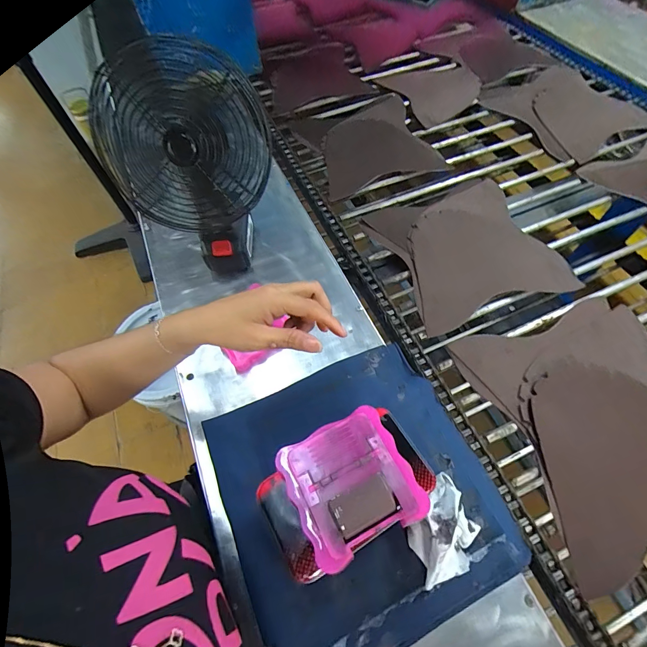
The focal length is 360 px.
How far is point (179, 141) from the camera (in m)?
0.46
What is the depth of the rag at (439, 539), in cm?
38.4
